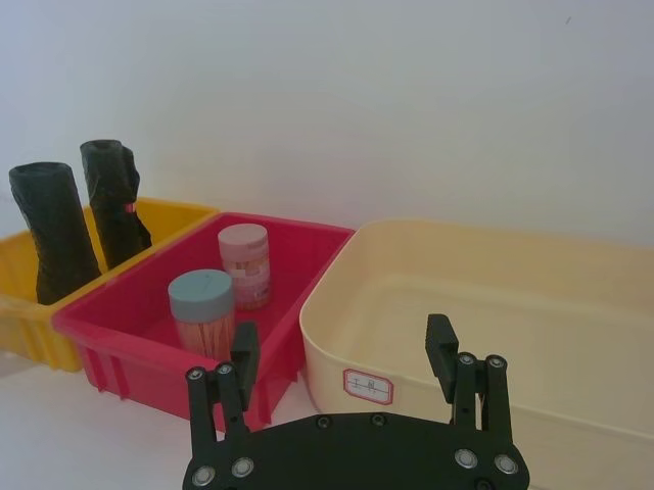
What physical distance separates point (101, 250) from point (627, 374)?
552 millimetres

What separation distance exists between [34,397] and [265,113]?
0.380 meters

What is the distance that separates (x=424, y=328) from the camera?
40.5cm

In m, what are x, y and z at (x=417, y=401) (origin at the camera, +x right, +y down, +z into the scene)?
(0.051, 0.091, 0.233)

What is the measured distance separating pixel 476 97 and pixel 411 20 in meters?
0.105

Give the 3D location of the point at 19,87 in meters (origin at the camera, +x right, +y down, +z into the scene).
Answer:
(-0.483, -0.247, 0.622)

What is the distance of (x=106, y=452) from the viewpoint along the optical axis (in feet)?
0.920

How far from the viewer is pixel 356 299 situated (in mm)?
429

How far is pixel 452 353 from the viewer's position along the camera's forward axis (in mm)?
154

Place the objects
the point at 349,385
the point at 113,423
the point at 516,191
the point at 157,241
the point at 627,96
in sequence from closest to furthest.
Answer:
the point at 349,385 → the point at 113,423 → the point at 627,96 → the point at 516,191 → the point at 157,241

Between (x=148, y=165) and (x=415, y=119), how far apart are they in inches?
15.63

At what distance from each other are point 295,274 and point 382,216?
0.441ft

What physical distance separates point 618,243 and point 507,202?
115 mm

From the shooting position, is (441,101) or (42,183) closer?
(42,183)

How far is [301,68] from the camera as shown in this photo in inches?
18.56

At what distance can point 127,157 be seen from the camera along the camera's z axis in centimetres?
43.3

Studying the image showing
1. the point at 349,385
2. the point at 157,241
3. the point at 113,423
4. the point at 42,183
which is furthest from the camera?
the point at 157,241

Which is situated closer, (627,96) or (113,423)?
(113,423)

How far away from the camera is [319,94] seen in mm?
478

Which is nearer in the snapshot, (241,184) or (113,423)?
(113,423)

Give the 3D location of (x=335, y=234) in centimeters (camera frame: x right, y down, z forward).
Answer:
(0.8, -1.2, 44.5)

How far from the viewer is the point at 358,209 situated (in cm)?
52.4

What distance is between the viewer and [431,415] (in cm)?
23.5
